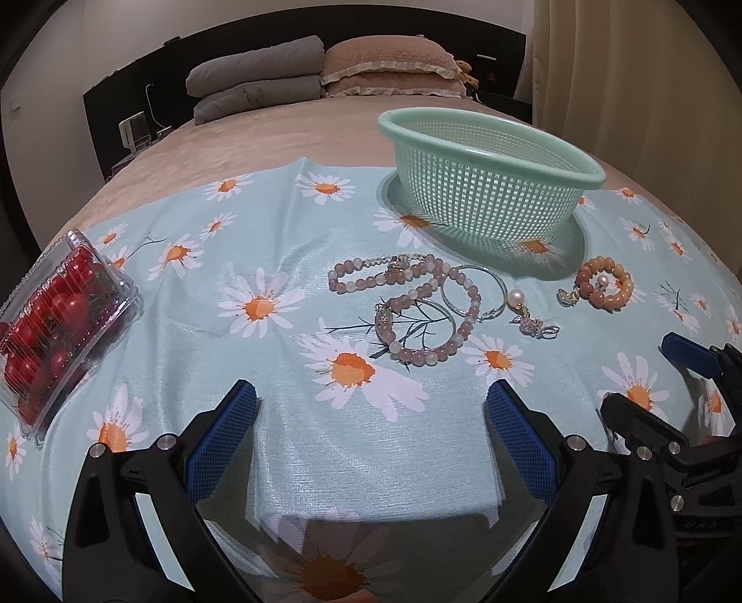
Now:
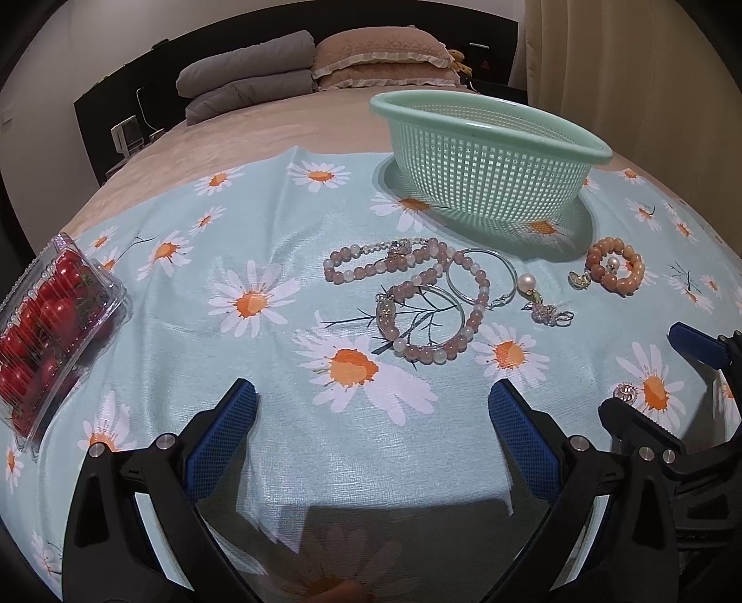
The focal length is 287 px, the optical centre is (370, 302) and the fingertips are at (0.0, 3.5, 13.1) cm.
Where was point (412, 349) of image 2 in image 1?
[406, 352]
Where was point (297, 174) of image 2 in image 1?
[304, 186]
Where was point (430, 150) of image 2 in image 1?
[431, 171]
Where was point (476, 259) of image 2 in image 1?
[469, 275]
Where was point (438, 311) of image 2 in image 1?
[432, 321]
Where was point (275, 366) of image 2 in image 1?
[281, 365]
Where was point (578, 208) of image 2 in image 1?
[572, 226]
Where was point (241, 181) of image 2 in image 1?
[251, 189]
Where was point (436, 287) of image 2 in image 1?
[430, 300]
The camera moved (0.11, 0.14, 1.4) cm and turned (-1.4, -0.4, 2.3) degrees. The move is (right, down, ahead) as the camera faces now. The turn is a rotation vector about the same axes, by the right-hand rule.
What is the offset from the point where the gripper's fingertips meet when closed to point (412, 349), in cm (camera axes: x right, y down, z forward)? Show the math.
Same point in image 1: (406, 352)
Lens distortion: small
Corrected for the turn = (406, 352) rotated by (1.4, 0.4, -2.3) degrees = (410, 343)
Disparity in y = 343 - 349 = -6 px, too small to triangulate
Depth by eye ~ 12.3 cm
Right of the camera = (x - centre x) * depth / focal length = (412 - 370) * 12.3 / 287 = 1.8 cm
Down from the camera = (y - centre y) * depth / focal length = (349 - 302) * 12.3 / 287 = 2.0 cm
Offset = (right, down, depth) - fingertips = (1.8, 2.0, 12.3) - (0.0, 3.5, 13.1) = (1.8, -1.5, -0.8) cm
Between the fingers? maybe
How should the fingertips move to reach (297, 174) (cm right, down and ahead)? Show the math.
Same point in image 1: (304, 186)
Lens distortion: small
Corrected for the turn = (304, 186) rotated by (1.4, 0.4, -2.3) degrees = (301, 181)
Disparity in y = 181 - 174 = 7 px, too small to triangulate
Depth by eye ~ 23.7 cm
Right of the camera ~ -6.7 cm
Down from the camera ~ -11.6 cm
Offset = (right, down, depth) - fingertips = (-6.7, -11.6, 23.7) - (0.0, 3.5, 13.1) = (-6.7, -15.1, 10.6) cm
Between the fingers? no
